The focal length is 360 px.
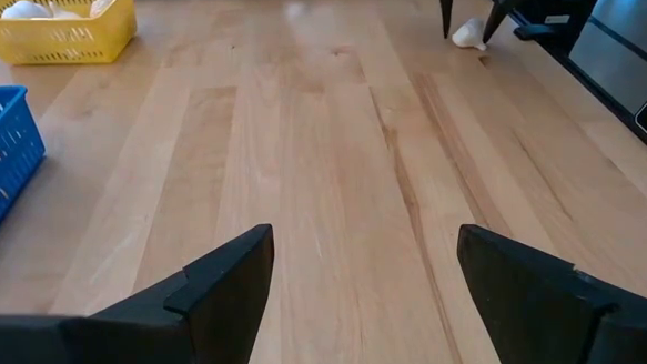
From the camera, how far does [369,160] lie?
304 millimetres

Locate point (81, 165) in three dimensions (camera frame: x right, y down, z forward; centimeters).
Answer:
(-20.5, -1.4, 30.8)

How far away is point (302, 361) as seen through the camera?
0.20 meters

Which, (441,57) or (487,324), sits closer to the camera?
(487,324)

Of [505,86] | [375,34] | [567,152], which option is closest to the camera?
[567,152]

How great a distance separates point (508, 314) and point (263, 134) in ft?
0.91

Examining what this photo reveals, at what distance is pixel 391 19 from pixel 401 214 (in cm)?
35.0

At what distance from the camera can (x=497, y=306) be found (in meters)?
0.09

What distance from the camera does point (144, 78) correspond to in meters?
0.41

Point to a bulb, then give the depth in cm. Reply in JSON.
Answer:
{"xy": [468, 31], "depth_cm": 42.9}

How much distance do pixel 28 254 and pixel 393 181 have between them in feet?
0.87

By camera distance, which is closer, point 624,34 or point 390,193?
point 390,193

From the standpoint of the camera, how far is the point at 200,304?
0.06m

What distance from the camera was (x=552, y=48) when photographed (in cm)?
43.8

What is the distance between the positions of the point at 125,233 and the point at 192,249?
0.172ft

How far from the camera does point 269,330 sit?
8.19 inches

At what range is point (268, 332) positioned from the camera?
20.7cm

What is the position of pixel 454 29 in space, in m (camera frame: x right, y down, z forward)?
(0.177, -0.206, 0.480)
